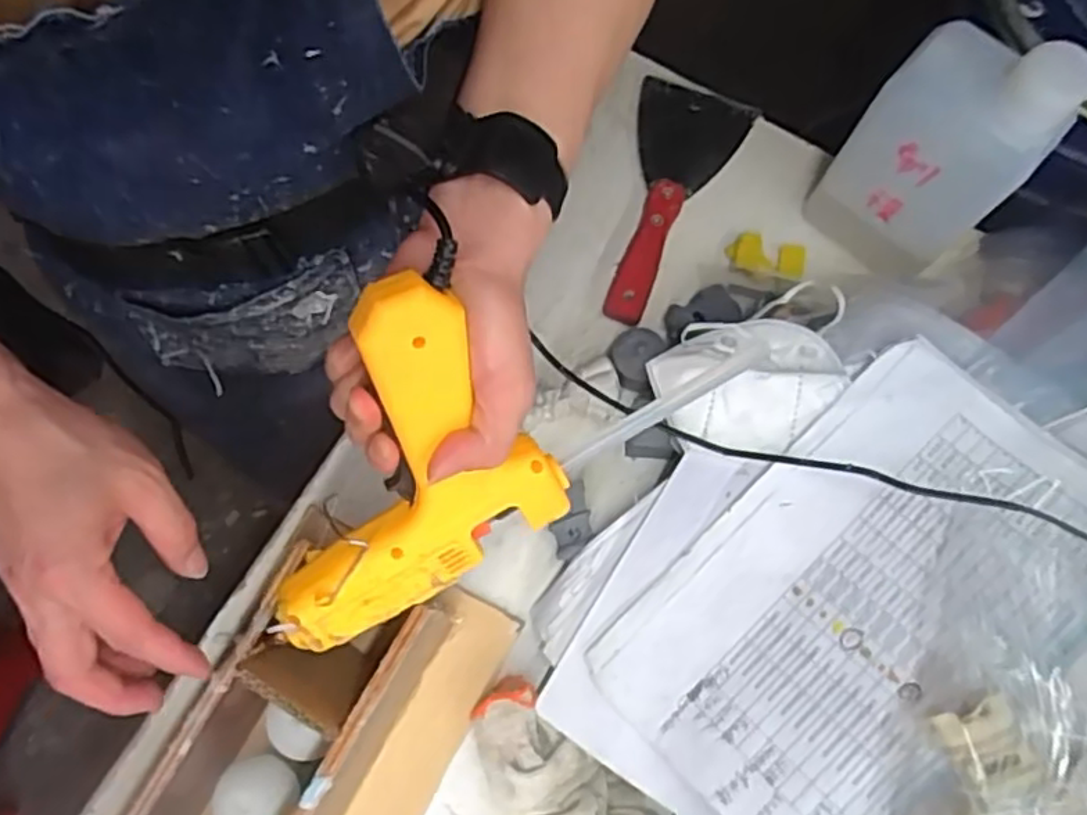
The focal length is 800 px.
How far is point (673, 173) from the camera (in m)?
0.63
